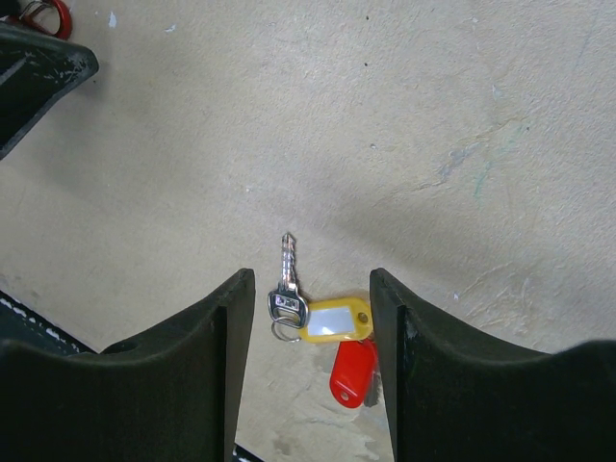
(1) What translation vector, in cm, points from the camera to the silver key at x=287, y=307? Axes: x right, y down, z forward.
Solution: -1.5, 3.9, 20.8
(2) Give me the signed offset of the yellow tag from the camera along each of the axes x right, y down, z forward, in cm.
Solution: 1.4, 4.3, 19.5
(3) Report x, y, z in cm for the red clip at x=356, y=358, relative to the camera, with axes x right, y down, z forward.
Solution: 2.2, 6.4, 19.9
